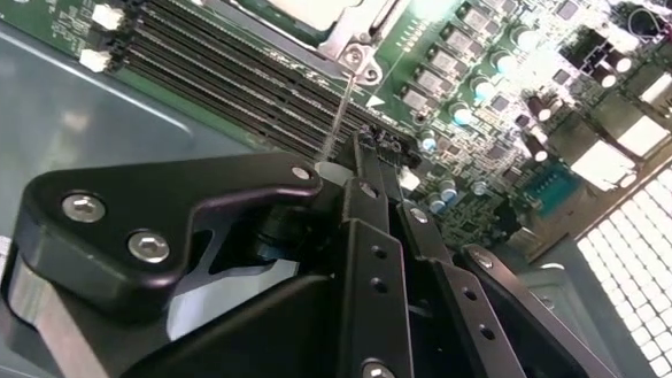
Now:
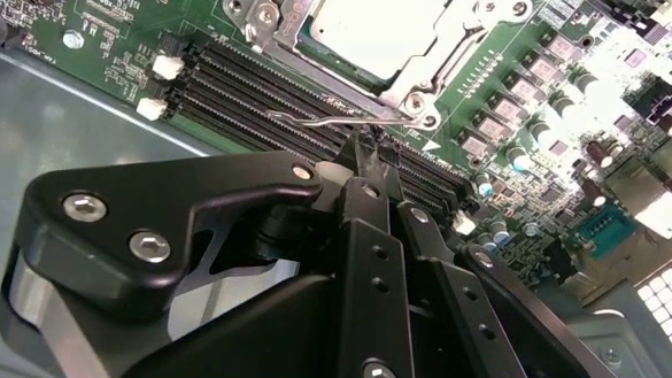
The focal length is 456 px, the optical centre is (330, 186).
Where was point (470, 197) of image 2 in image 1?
[413, 151]
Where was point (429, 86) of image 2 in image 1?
[367, 39]
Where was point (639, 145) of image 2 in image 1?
[578, 100]
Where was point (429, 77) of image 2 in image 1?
[365, 29]
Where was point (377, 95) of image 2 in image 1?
[316, 48]
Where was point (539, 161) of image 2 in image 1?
[482, 117]
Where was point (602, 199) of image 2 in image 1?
[543, 154]
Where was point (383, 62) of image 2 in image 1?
[319, 15]
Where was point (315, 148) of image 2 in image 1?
[261, 105]
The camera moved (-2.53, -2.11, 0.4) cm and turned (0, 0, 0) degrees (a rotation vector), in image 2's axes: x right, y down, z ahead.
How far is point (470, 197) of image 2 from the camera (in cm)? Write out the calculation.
Match in image 1: (413, 151)
Lens distortion: small
Without the rotation = (413, 151) rotated by (0, 0, 0) degrees = (413, 151)
Shift in x = 413 − 470 = -57 px
Pixels from centre = 413 − 330 = 83 px
Depth = (focal length × move right − pixels from centre × move ahead) / shift = (456 × (-2.53) − 83 × 0.4) / (-57) = (-1153.68 − 33.2) / (-57) = -1186.88 / (-57) = 20.8 cm
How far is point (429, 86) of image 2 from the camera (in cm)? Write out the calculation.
Match in image 1: (367, 39)
Lens distortion: small
Without the rotation = (367, 39) rotated by (0, 0, 0) degrees = (367, 39)
Shift in x = 367 − 429 = -62 px
Pixels from centre = 367 − 330 = 37 px
Depth = (focal length × move right − pixels from centre × move ahead) / shift = (456 × (-2.53) − 37 × 0.4) / (-62) = (-1153.68 − 14.8) / (-62) = -1168.48 / (-62) = 18.8 cm
